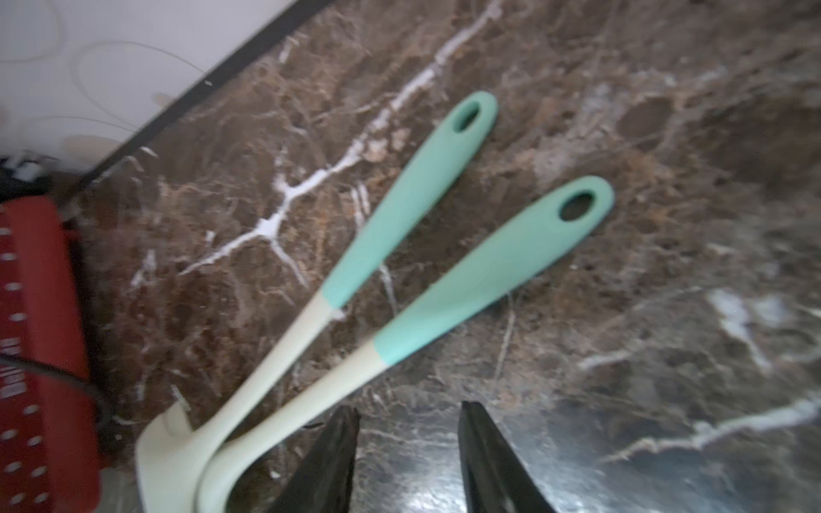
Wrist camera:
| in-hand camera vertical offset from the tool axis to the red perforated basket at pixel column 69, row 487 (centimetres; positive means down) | +19 |
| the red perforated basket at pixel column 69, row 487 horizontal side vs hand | left |
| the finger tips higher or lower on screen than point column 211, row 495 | higher |
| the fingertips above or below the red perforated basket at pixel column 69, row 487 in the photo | above |
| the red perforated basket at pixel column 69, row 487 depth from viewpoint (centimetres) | 25 |
